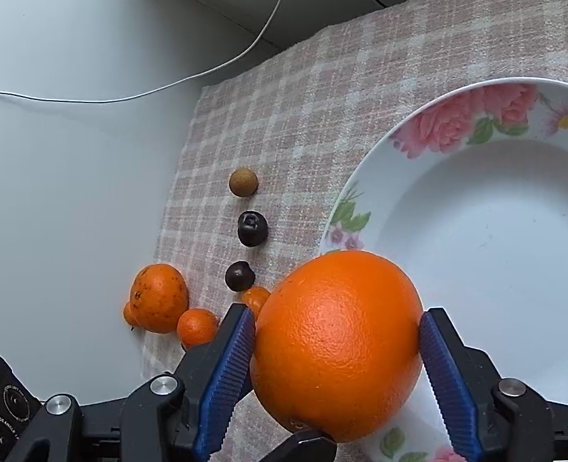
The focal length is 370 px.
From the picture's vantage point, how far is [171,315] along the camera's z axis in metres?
0.350

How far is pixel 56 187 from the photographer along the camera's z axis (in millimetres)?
402

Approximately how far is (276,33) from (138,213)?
338mm

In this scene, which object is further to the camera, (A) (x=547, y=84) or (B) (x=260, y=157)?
(B) (x=260, y=157)

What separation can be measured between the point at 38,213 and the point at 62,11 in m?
0.267

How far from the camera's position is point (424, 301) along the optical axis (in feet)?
0.554

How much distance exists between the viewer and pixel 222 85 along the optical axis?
45.0cm

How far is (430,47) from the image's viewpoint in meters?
0.207

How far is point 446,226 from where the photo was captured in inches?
6.62

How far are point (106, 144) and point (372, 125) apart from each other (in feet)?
1.184

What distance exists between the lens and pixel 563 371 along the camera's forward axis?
0.106m

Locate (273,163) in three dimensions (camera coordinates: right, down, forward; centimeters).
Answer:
(-0.9, -5.6, 31.0)

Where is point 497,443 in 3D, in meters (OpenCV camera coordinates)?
(0.042, 0.044, 0.057)

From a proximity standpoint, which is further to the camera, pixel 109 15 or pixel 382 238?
pixel 109 15

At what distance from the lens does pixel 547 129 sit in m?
0.120

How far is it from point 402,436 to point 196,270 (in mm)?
277

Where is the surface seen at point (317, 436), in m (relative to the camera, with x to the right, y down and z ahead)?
(0.008, 0.062, 0.099)

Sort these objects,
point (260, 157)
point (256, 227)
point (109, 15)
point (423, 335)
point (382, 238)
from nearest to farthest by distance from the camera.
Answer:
point (423, 335) → point (382, 238) → point (256, 227) → point (260, 157) → point (109, 15)

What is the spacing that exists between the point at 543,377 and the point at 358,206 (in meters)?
0.121

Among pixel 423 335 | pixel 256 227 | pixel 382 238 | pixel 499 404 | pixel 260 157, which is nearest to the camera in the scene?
pixel 499 404

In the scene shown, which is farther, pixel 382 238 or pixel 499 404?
pixel 382 238

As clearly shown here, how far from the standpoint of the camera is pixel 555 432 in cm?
5.6
